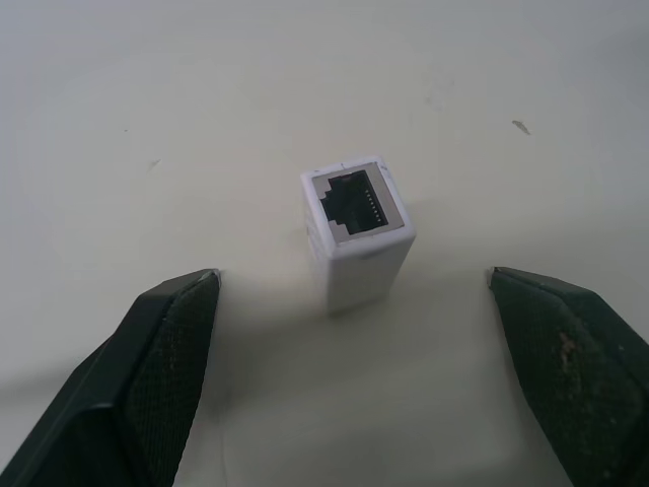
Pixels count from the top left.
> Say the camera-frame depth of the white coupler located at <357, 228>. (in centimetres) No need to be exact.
8 centimetres
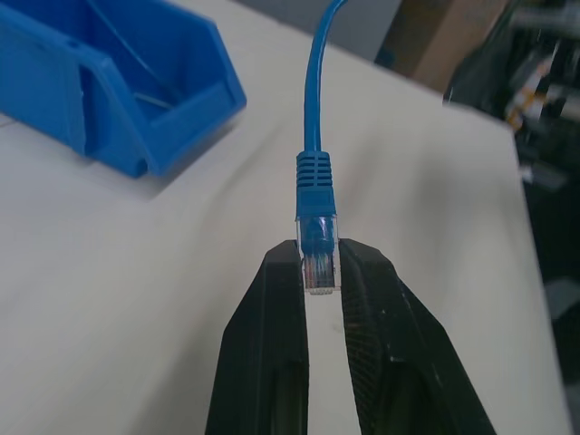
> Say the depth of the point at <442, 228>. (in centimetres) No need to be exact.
31 centimetres
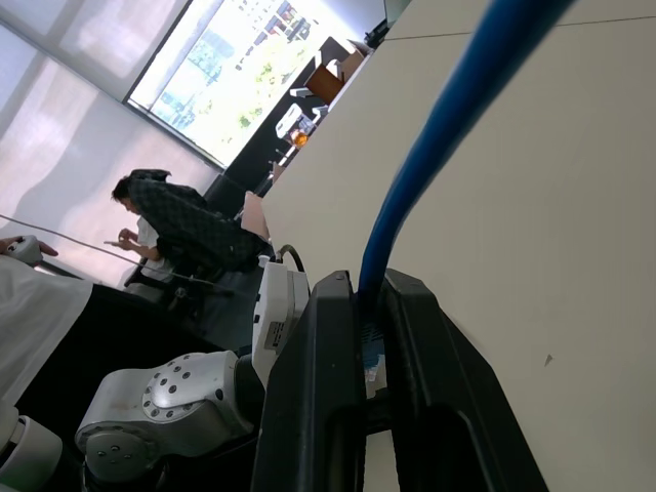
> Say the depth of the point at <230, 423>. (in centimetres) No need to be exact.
28 centimetres
